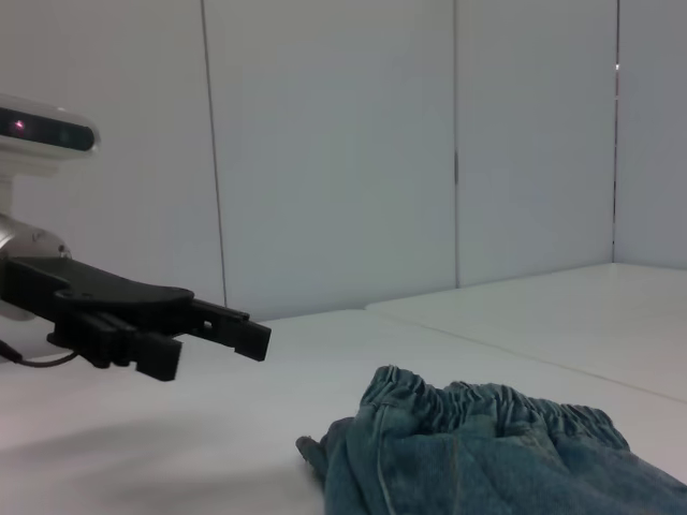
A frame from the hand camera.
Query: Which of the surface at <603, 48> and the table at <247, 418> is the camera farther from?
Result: the surface at <603, 48>
